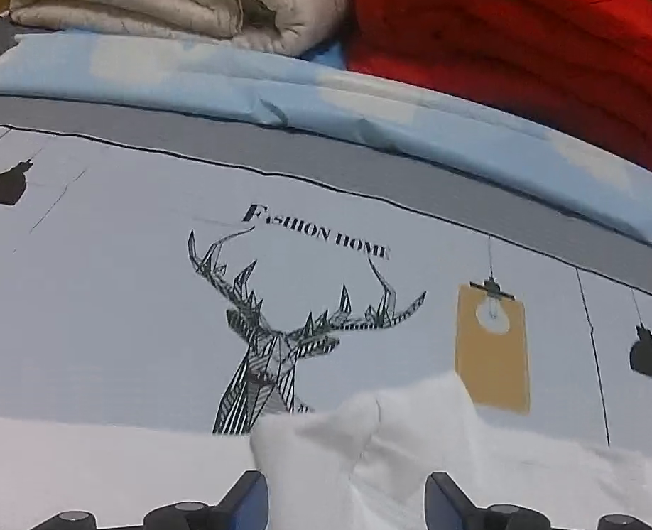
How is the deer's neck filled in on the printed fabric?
It is filled with dark stripes and angular line shapes.
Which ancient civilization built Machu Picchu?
The Inca civilization built Machu Picchu in the 15th century.
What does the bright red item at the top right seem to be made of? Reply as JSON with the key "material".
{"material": "fabric"}
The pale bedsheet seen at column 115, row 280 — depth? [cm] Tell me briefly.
36.9 cm or so.
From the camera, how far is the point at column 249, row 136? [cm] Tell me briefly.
54.4 cm.
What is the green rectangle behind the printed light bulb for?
It's yellowish-tan, not green, and seems decorative.
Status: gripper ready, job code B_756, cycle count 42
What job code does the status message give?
B_756
